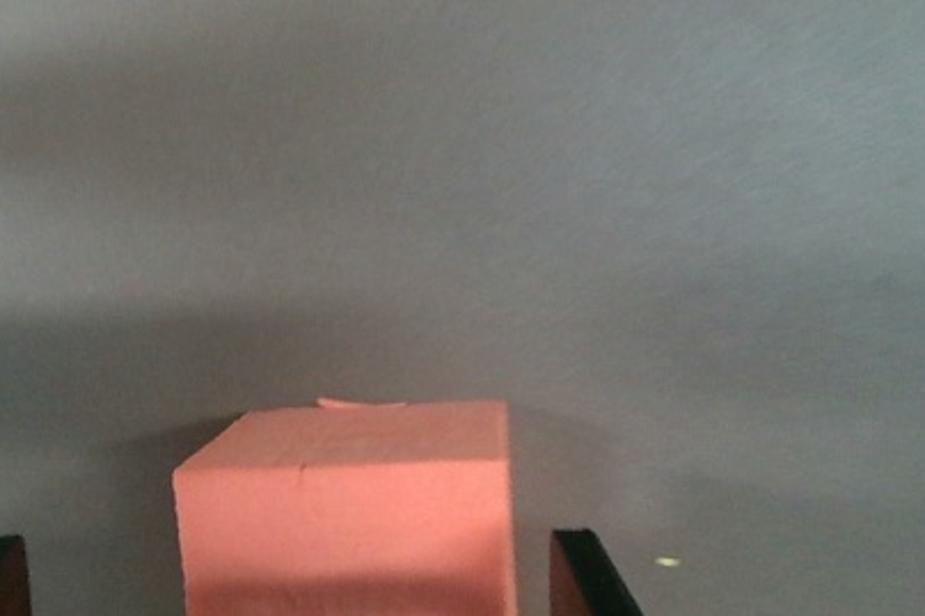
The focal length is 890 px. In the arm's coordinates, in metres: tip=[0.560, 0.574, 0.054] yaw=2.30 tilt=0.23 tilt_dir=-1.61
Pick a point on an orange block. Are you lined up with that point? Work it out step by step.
Orange block: at (346, 585)
Where the gripper would land: (290, 545)
Gap right in the picture: about 0.011 m
Gap up in the picture: about -0.004 m
Picture right, in the arm's axes = (cos(yaw), sin(yaw)) = (cos(2.30), sin(2.30)) = (-0.666, 0.746)
Picture up, in the arm's axes = (-sin(yaw), cos(yaw)) = (-0.746, -0.666)
Move = gap right * picture right + gap up * picture up = 0.011 * (-0.666, 0.746) + (-0.004) * (-0.746, -0.666) = (-0.004, 0.011) m
New position = tip + move = (0.560, 0.574) + (-0.004, 0.011) = (0.556, 0.585) m
Distance to move = sqrt((-0.004)^2 + 0.011^2) = 0.012 m
Lined up (within 0.02 m)? 0.012 < 0.02, so yes
